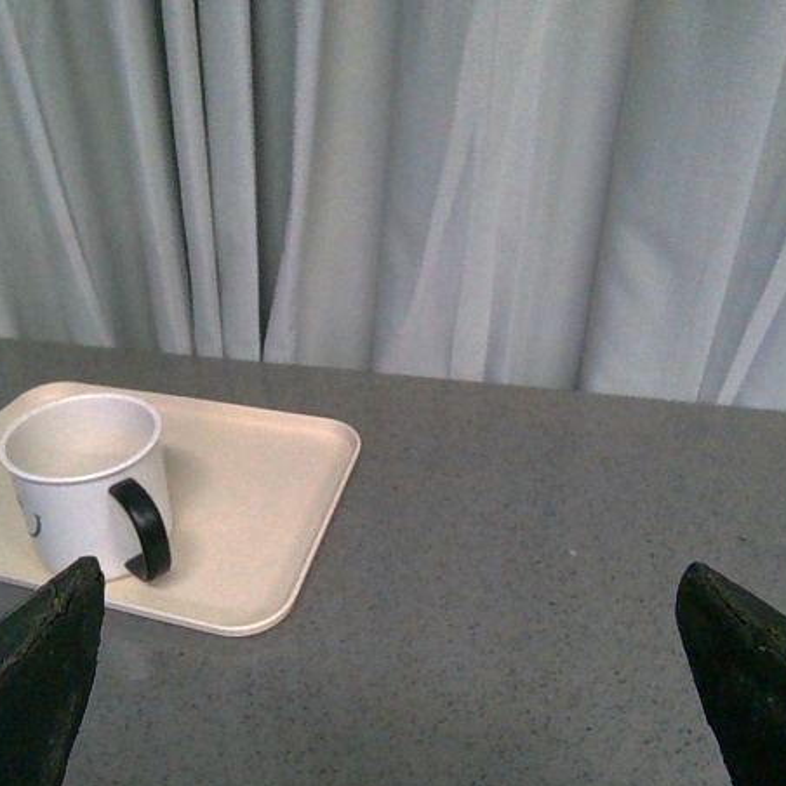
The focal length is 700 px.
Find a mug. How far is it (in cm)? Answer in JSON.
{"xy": [80, 456], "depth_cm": 46.6}
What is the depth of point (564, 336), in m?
0.610
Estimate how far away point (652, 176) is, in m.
0.493
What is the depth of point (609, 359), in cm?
58.4
